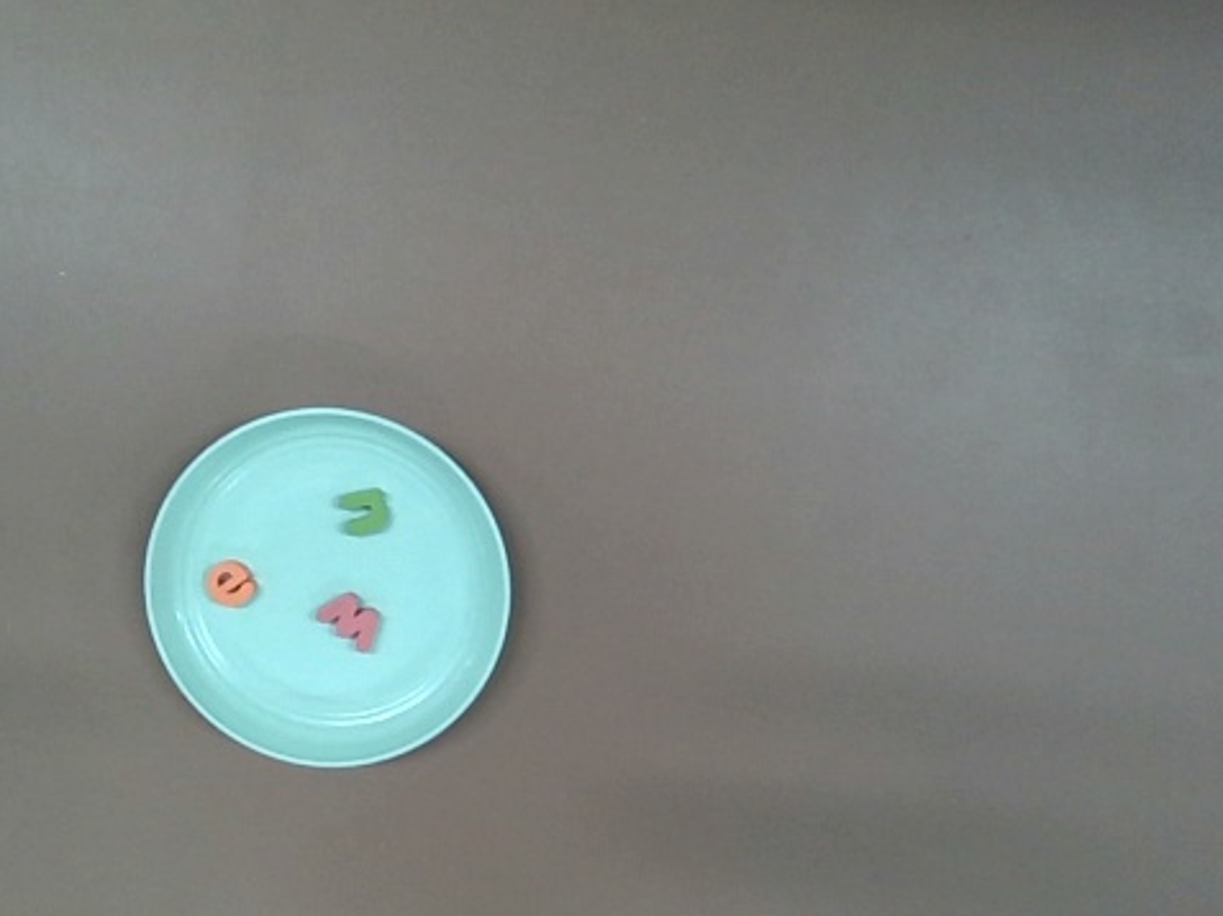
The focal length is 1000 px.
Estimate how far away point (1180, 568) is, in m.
0.552
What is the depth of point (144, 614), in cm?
56.8
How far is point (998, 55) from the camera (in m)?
0.500
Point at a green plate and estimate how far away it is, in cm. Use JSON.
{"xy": [311, 712], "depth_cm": 57.1}
